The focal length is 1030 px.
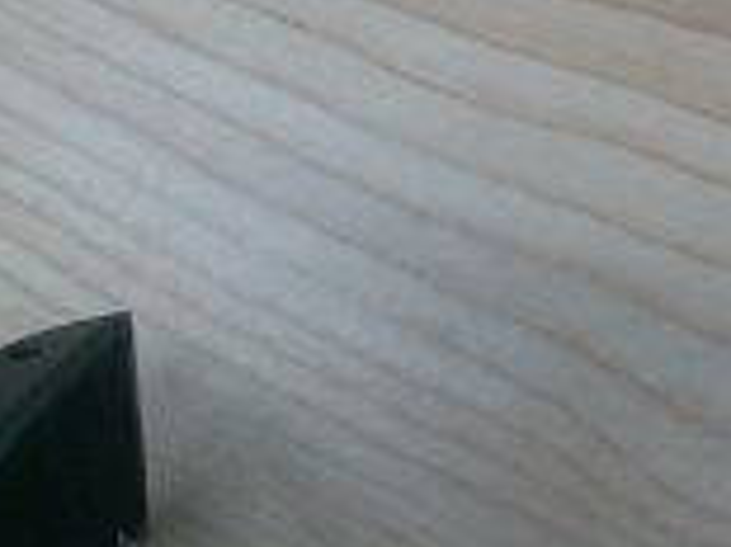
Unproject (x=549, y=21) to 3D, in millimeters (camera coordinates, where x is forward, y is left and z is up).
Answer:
(133, -24, 33)

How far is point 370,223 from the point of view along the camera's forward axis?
0.119 m

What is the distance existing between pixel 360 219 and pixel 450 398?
2.5 centimetres

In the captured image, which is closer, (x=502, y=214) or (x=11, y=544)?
(x=11, y=544)

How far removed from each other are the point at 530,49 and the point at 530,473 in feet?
0.184

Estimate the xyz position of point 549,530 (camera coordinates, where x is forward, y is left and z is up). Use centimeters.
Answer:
(10.0, -1.9, -2.6)

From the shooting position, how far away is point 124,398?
0.290ft

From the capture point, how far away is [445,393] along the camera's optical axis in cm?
10.8

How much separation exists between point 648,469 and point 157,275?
0.190ft

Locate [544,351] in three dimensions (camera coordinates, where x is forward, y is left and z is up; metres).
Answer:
(0.110, -0.020, -0.008)

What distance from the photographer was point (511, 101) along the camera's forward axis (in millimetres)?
127

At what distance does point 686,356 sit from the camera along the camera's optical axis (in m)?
0.108

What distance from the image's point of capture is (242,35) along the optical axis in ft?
0.443

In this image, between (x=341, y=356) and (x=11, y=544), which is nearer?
(x=11, y=544)

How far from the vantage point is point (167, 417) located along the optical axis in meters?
0.110

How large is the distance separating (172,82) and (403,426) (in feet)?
0.179

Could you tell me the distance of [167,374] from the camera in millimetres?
112

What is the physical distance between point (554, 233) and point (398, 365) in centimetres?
2.4

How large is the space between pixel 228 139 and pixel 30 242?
0.026 meters

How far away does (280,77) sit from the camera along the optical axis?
13.1 centimetres

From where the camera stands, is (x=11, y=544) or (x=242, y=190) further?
(x=242, y=190)
